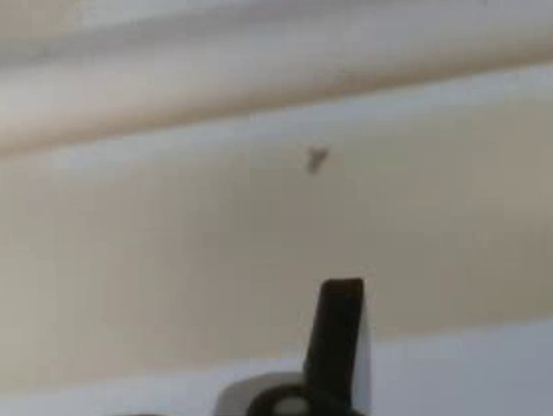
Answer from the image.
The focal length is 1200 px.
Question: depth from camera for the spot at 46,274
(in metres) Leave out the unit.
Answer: 0.337

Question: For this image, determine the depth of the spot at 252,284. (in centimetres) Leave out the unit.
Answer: 31.7

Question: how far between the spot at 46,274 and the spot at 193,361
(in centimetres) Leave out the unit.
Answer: 5.2

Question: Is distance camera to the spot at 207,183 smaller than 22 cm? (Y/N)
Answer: N.

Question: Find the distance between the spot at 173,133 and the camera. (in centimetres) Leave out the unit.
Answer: 34.3

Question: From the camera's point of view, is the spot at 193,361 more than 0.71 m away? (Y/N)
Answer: N.

